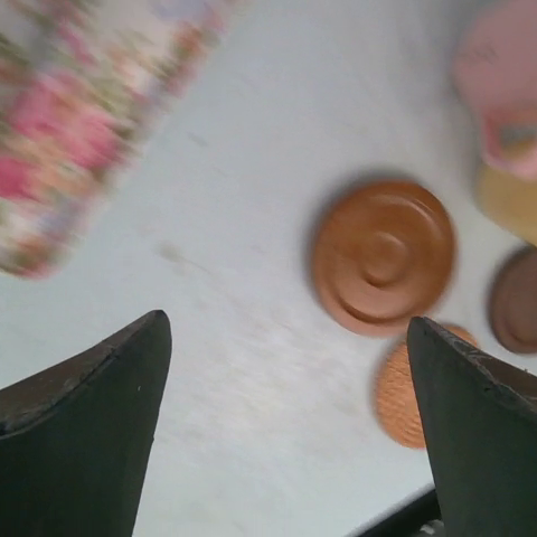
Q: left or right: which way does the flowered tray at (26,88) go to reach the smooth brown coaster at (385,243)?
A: Right
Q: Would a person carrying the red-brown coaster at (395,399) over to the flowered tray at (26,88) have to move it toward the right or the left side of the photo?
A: Left
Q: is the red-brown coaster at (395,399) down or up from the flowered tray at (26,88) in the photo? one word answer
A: Down
